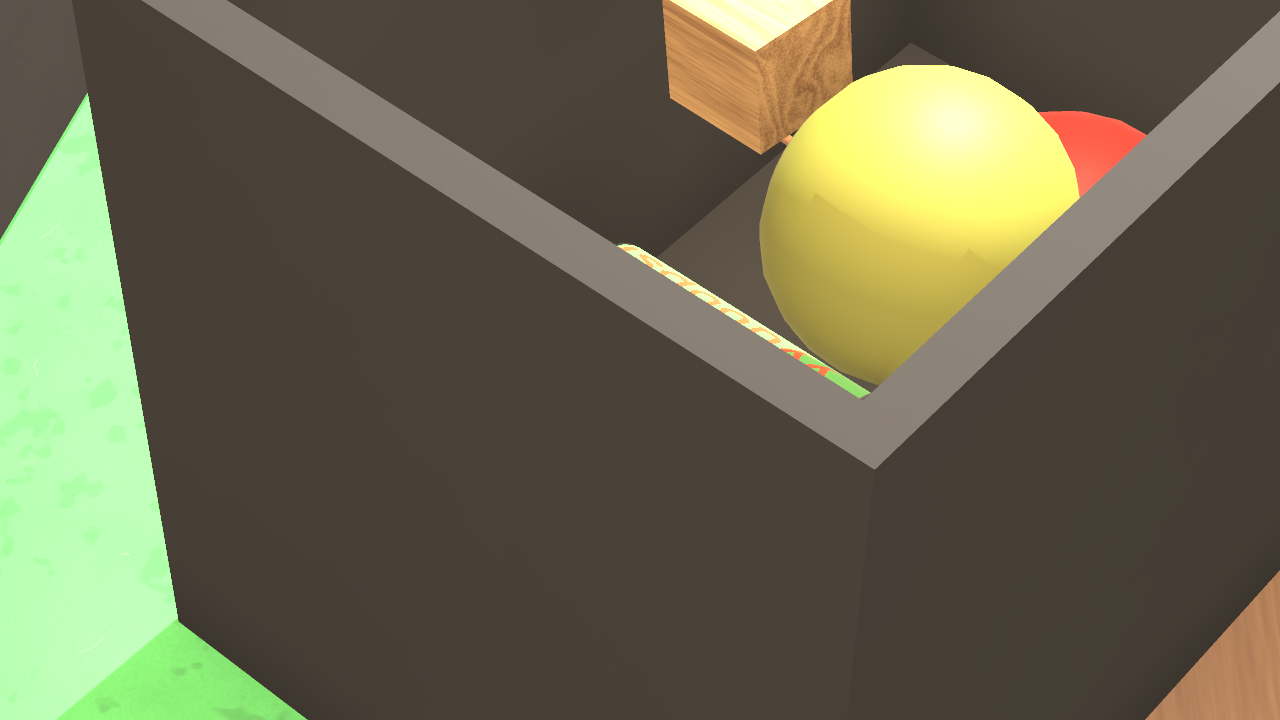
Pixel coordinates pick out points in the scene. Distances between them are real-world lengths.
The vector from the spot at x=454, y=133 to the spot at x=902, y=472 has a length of 23.2cm.
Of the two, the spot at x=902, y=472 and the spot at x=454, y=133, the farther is the spot at x=454, y=133.
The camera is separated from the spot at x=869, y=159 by 66.9cm.
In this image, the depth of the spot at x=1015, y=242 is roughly 66.9cm.
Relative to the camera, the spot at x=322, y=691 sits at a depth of 71.7cm.
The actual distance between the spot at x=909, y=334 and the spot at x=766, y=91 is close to 6.5cm.
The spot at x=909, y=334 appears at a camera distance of 67.4cm.
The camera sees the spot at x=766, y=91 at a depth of 68.6cm.
